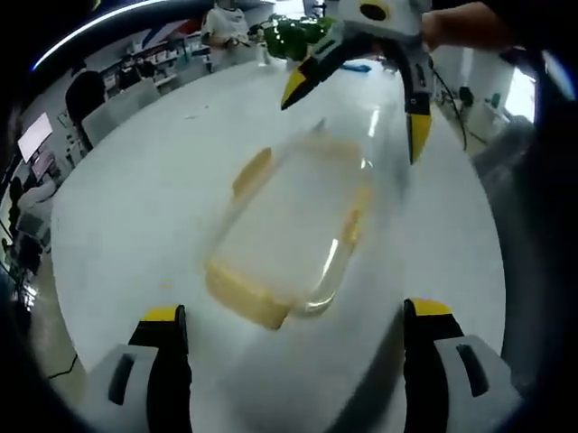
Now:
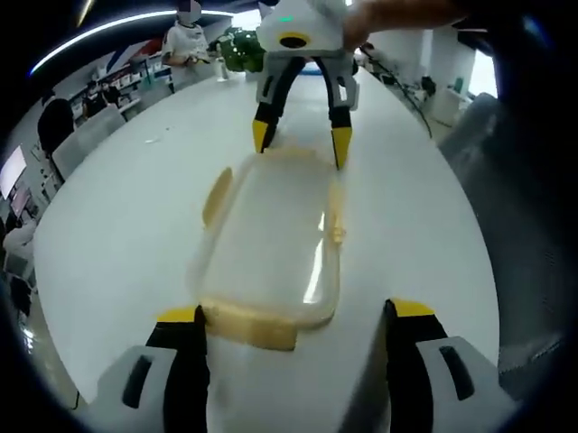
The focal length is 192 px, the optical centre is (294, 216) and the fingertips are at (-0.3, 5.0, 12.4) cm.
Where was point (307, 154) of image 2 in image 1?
[350, 148]
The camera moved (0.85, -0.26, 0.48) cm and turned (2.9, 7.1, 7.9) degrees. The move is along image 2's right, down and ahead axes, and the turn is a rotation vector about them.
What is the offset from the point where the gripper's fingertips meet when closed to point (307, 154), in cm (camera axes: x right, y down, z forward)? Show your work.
Same point in image 1: (350, 148)
Lens distortion: small
With the camera's turn undone = (350, 148) rotated by (-2.9, -7.1, -7.9) degrees = (316, 155)
Disparity in x = 316 − 307 = 9 px, too small to triangulate
Estimated depth ≈ 23.5 cm
Right of the camera ≈ 1.6 cm
Down from the camera ≈ -7.9 cm
From the fingertips = (right, down, depth) − fingertips = (1.6, -7.9, 23.5) − (-0.3, 5.0, 12.4) = (1.9, -12.9, 11.1) cm
Would closing now pinch that exact spot? no
